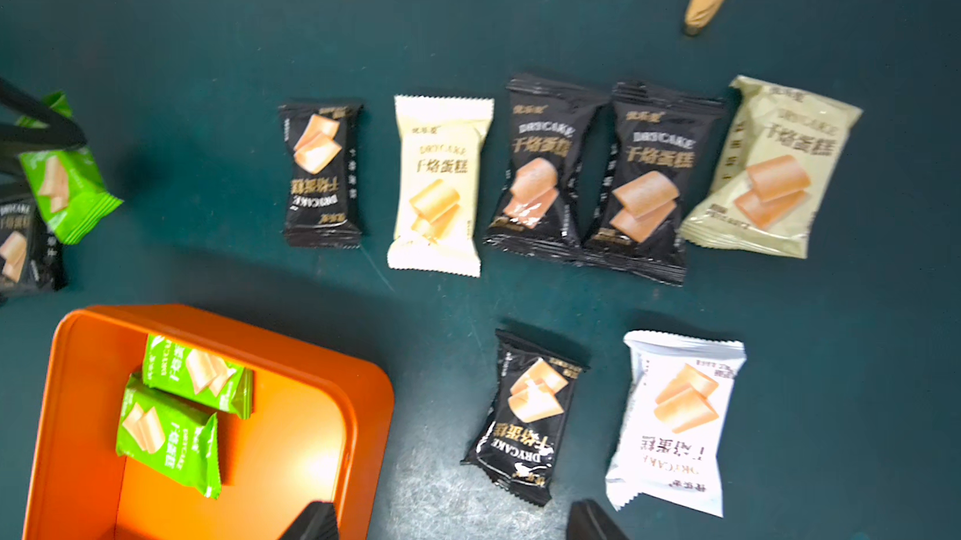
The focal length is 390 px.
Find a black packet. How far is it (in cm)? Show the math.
Location: (530, 415)
Opposite edges: (502, 487), (542, 348)
Apparent span = sqrt((542 - 502)**2 + (487 - 348)**2) = 145 px
Real span ~ 7.6 cm
Distance = focal length * real span / apparent span = 390 * 7.6 / 145 = 20.4 cm
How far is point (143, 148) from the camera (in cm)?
28.3
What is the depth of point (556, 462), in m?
0.22
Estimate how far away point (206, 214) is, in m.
0.27
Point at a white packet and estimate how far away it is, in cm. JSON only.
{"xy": [675, 421], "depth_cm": 19.9}
